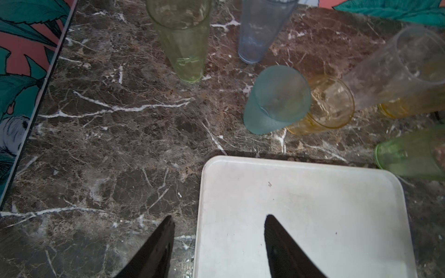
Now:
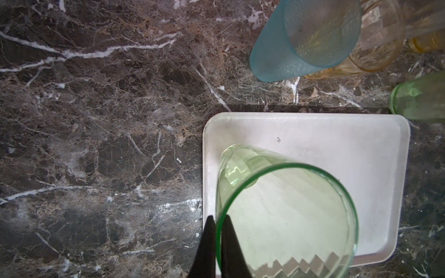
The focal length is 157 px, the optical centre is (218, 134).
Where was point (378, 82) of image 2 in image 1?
[359, 140]
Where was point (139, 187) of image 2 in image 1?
[142, 216]
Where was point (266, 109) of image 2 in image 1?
[258, 156]
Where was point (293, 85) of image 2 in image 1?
[281, 138]
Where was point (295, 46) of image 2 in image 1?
[263, 108]
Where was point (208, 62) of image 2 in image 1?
[211, 118]
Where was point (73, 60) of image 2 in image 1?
[118, 112]
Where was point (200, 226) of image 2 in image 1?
[191, 268]
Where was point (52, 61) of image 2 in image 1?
[104, 112]
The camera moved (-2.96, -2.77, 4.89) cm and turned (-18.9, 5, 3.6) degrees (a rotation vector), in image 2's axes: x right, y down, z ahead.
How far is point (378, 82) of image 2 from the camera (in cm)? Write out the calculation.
Match in image 1: (359, 140)
Lens distortion: small
With the camera's turn undone = (359, 140) rotated by (18.9, -5, -3.6) degrees = (341, 80)
Disparity in x = 341 - 378 = -37 px
Pixels from centre = 341 - 218 = 123 px
Depth = (focal length * move right - pixels from centre * move ahead) / disparity = (157 * (-2.96) - 123 * 4.89) / (-37) = (-464.72 - 601.47) / (-37) = -1066.19 / (-37) = 28.8 cm
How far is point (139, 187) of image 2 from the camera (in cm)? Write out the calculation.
Match in image 1: (142, 216)
Lens distortion: small, but non-square pixels can throw off triangulation
Depth by eye ≈ 24.2 cm
